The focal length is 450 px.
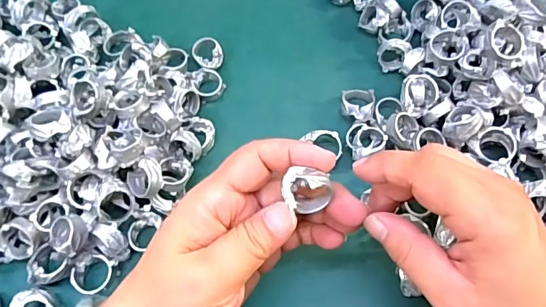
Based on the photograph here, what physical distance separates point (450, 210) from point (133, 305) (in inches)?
6.05

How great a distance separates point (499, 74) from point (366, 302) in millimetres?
179

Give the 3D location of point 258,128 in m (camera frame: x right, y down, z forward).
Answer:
(-0.010, -0.020, 0.347)

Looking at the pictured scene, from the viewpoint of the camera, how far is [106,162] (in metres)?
0.306

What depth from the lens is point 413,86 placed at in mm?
325

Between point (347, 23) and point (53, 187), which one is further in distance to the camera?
point (347, 23)

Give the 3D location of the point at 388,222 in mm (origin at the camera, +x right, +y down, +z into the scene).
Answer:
(59, 35, 222)

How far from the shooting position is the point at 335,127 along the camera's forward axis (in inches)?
13.51

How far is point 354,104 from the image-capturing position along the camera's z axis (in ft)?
1.109

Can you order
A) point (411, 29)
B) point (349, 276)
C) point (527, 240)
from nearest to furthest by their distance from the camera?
point (527, 240)
point (349, 276)
point (411, 29)

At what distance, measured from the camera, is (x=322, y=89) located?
0.354 m

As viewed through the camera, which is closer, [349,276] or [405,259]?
[405,259]

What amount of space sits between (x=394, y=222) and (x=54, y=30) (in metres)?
0.333

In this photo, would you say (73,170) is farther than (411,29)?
No

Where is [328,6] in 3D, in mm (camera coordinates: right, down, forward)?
(50, -131, 390)

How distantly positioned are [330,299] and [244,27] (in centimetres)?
23.8

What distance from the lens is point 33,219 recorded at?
311mm

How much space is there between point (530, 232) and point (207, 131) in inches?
8.99

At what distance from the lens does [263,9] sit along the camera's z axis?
40.2 centimetres

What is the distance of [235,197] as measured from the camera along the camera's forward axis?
224 mm

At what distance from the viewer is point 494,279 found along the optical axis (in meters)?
0.188

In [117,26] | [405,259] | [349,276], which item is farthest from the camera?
[117,26]

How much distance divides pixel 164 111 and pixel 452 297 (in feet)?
0.731
